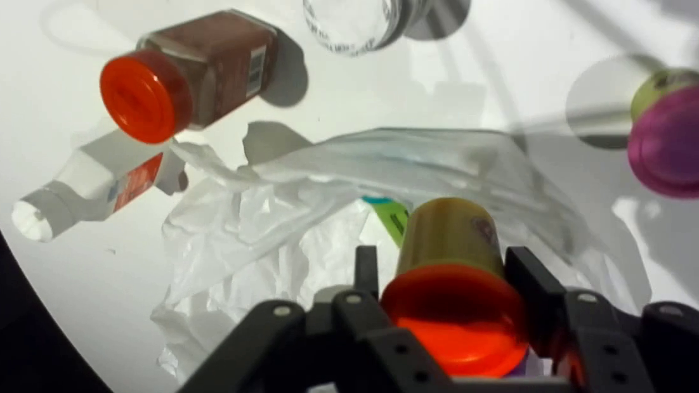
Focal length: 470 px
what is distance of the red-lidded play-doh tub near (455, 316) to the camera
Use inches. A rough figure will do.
The depth is 5 inches.

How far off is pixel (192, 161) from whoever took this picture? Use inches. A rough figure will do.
Around 11 inches.

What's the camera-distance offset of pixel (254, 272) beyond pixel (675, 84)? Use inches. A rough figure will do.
by 6 inches

